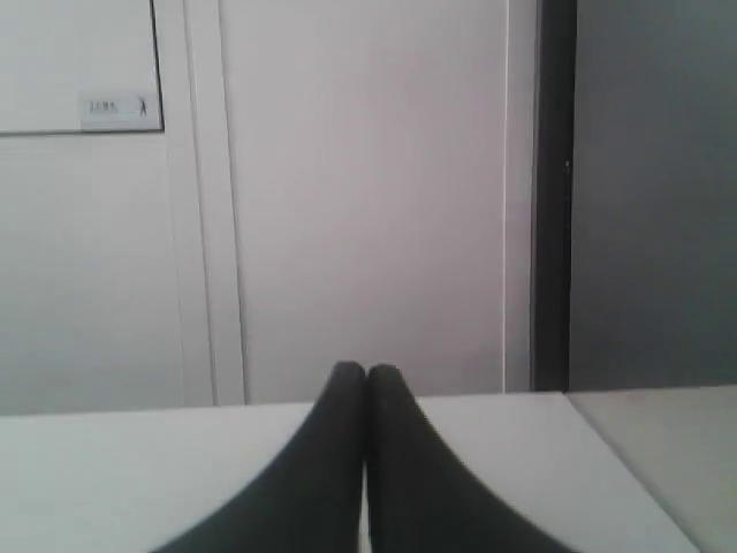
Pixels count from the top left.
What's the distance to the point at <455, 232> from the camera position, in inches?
32
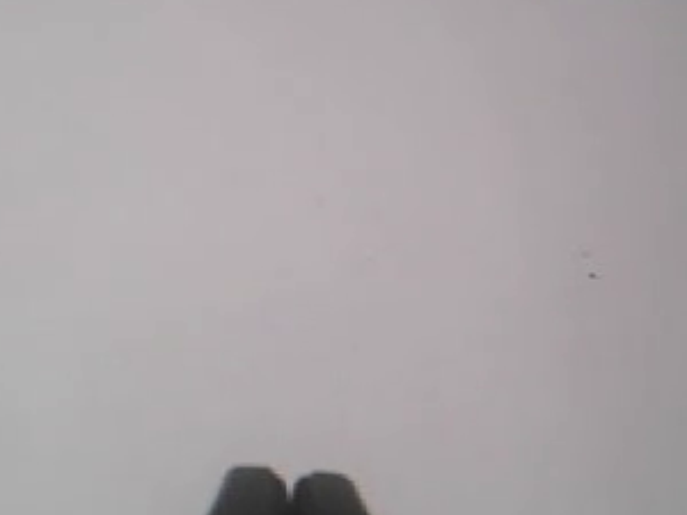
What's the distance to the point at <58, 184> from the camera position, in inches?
18
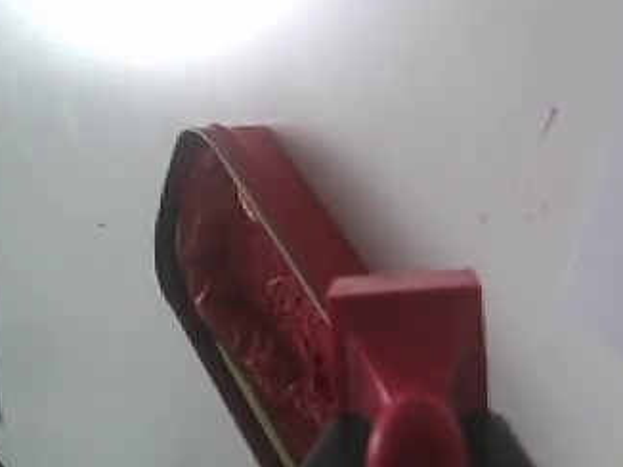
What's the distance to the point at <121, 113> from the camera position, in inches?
18
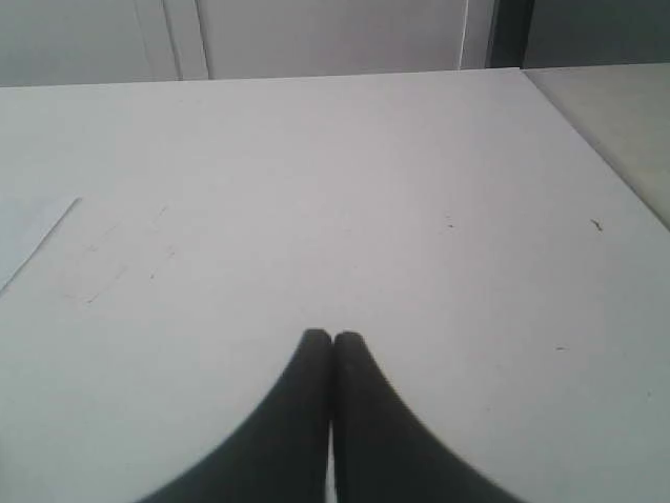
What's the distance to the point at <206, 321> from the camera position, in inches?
14
